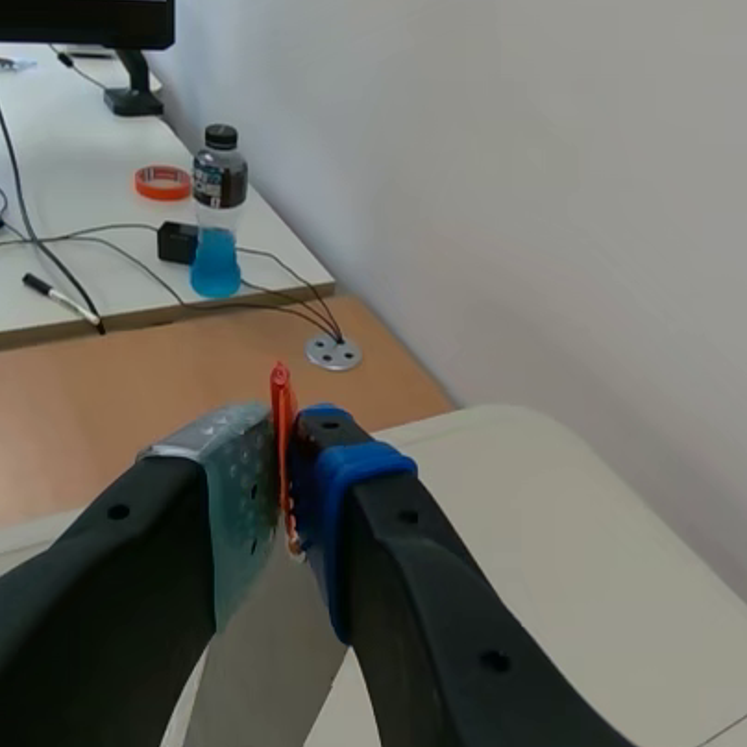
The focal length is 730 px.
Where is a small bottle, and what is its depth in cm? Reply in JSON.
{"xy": [219, 171], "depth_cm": 87.6}
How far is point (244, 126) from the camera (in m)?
1.269
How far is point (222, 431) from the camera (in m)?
0.113
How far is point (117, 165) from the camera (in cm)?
124.4
